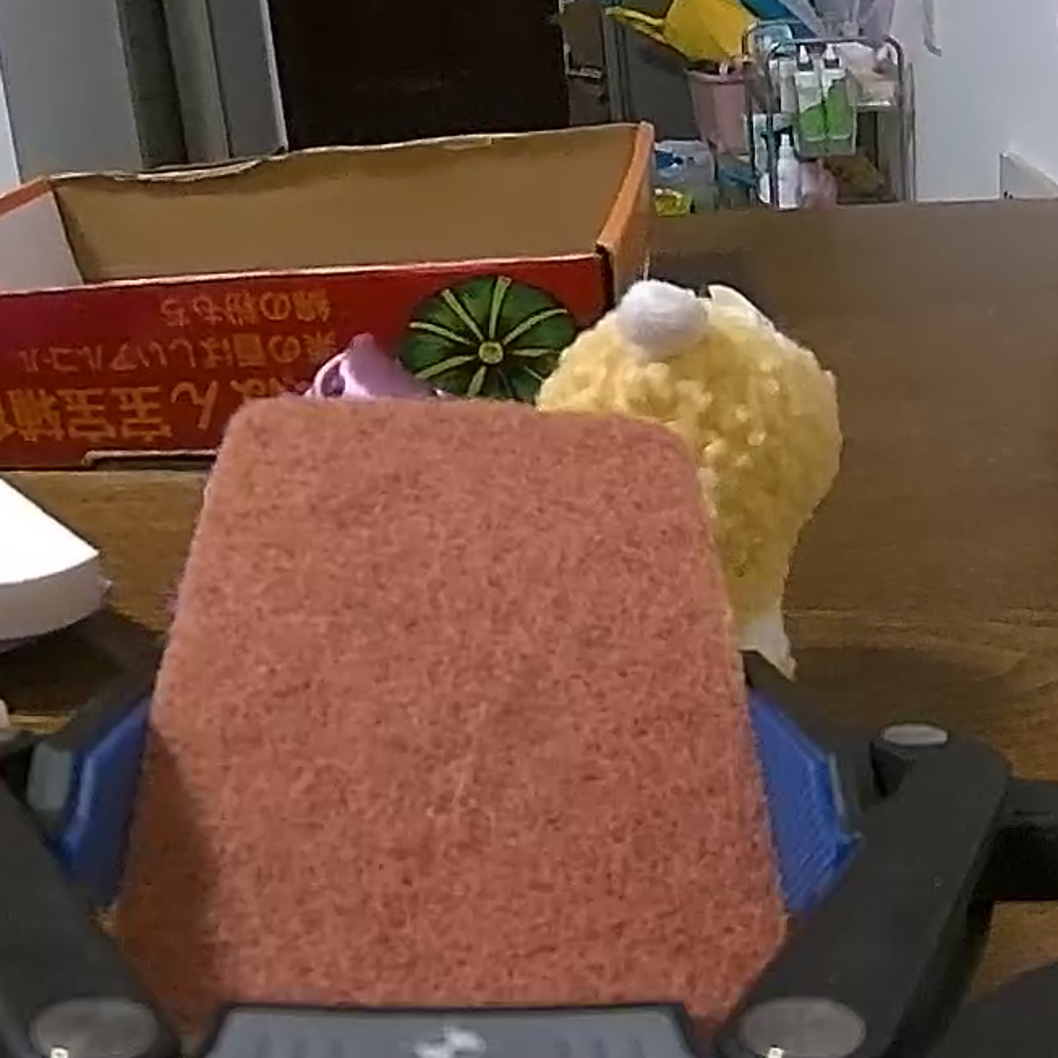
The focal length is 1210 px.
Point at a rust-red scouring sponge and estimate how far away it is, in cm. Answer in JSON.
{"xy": [451, 650], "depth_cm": 12.8}
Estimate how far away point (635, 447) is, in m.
0.158
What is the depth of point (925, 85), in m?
1.817
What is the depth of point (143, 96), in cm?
374.9
